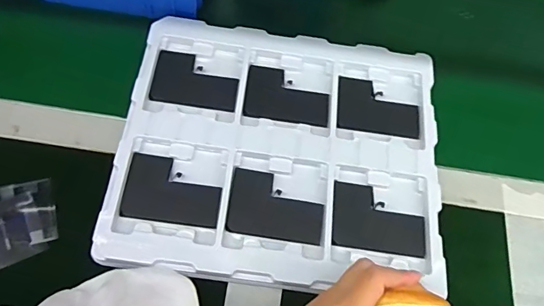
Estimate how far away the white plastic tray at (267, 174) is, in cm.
45.3
